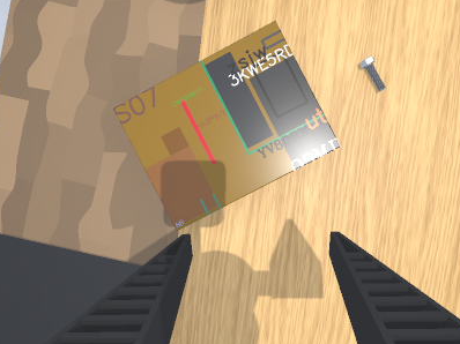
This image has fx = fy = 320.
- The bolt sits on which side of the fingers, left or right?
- To line up with the bolt, the gripper must shift right.
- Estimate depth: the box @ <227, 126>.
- The box @ <227, 126> appears at a camera distance of 0.226 m.
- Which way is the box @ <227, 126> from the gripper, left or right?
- To reach the box @ <227, 126>, the hand has to go left.
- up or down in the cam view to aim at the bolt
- To aim directly at the bolt, the end effector must shift, in its own camera frame, up.
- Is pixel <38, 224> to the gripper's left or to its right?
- To reach pixel <38, 224>, the hand has to go left.
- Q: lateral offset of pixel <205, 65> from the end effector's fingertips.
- Relative to the jaws, the side-to-side position of pixel <205, 65> is 0.039 m left.
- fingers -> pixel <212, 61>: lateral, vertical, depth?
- I can touch pixel <212, 61> with my fingertips by moving 0.034 m left, 0.084 m up and 0.105 m forward.
